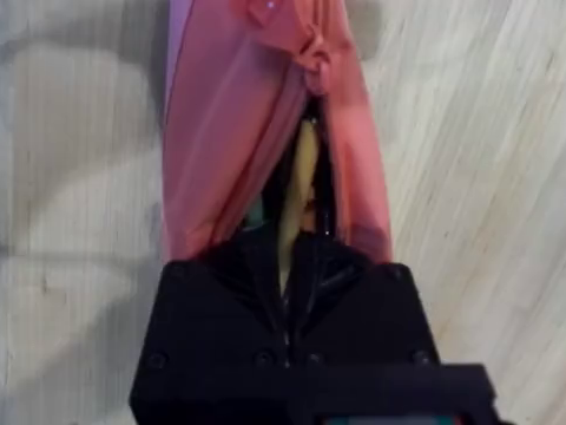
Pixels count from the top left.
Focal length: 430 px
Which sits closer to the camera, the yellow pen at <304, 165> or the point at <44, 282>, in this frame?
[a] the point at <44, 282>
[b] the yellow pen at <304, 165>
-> b
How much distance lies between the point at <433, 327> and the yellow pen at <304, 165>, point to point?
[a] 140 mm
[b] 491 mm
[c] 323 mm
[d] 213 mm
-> d
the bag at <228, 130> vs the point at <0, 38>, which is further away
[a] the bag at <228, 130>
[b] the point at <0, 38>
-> b
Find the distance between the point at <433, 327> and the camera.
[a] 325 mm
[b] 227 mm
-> a
